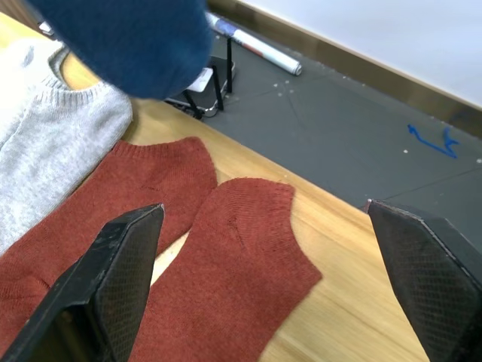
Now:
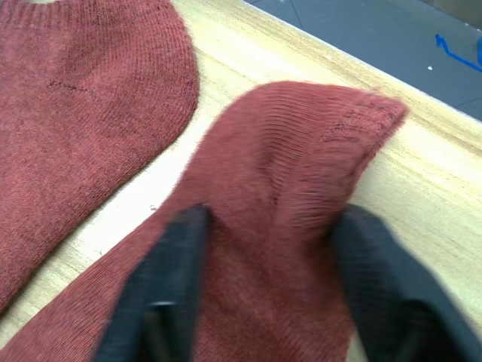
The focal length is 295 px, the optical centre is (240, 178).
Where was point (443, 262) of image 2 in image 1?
[342, 283]
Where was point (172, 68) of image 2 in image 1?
[204, 180]
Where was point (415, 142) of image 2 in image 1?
[327, 220]
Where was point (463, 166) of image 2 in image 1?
[352, 233]
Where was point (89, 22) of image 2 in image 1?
[164, 156]
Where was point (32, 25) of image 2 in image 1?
[134, 156]
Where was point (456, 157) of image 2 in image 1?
[348, 228]
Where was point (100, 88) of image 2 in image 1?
[168, 190]
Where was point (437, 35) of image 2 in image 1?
[409, 125]
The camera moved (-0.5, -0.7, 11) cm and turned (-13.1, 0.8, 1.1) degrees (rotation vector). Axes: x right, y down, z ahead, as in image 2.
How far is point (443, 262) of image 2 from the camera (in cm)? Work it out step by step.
Same point in image 1: (342, 283)
Lens distortion: small
With the camera's turn undone = (342, 283) rotated by (13.1, -0.8, -1.1) degrees = (334, 209)
Shift in x = 334 - 443 = -109 px
Pixels from centre = 334 - 240 = 94 px
Depth = (focal length * move right - pixels from centre * move ahead) / shift = (295 * (-0.5) - 94 * 11) / (-109) = (-147.5 - 1034) / (-109) = -1181.5 / (-109) = 10.8 cm
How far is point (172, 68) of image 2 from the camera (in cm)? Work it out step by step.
Same point in image 1: (204, 180)
Lens distortion: small
With the camera's turn undone = (204, 180) rotated by (13.1, -0.8, -1.1) degrees = (198, 112)
Shift in y = 112 - 68 = 44 px
Pixels from centre = 112 - 178 = -66 px
Depth = (focal length * move down - pixels from centre * move ahead) / shift = (295 * (-0.7) - (-66) * 11) / 44 = (-206.5 - (-726)) / 44 = 519.5 / 44 = 11.8 cm
